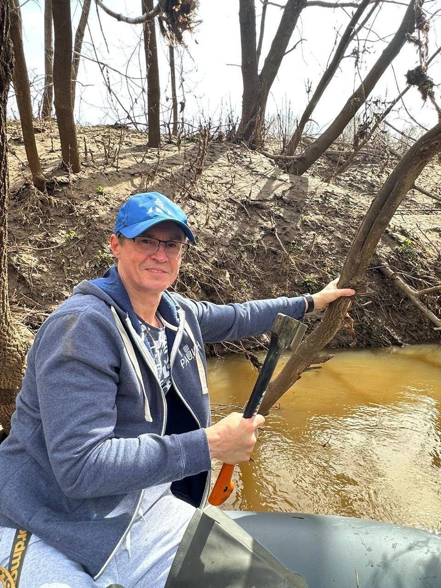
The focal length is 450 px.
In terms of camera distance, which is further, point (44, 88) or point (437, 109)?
point (44, 88)

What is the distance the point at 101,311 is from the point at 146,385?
0.29 meters

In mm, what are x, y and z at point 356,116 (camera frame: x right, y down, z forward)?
(2182, -2846, 7160)

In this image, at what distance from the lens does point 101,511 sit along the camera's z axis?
127 cm

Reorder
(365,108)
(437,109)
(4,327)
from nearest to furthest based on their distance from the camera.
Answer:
(437,109), (4,327), (365,108)

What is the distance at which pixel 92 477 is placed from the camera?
1165 millimetres

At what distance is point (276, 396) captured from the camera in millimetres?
2910

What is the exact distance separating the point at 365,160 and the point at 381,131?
317 centimetres

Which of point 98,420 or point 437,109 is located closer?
point 98,420

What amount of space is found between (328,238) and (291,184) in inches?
48.0

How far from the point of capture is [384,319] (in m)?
5.58

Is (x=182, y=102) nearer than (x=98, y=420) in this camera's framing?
No

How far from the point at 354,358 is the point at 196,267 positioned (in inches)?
82.5

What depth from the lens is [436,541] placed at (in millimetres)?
1671

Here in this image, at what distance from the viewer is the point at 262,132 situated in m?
7.84

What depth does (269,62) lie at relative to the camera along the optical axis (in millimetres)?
7590

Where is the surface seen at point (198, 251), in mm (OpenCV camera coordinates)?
(-255, -496, 5199)

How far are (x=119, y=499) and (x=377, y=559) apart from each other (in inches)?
37.8

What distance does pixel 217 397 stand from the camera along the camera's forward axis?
4.16m

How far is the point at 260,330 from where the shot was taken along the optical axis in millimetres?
2207

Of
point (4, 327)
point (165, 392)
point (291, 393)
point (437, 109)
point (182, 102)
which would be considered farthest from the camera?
point (182, 102)

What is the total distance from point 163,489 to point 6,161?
189 centimetres

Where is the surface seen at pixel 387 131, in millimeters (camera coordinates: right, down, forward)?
(2146, -2099, 5742)
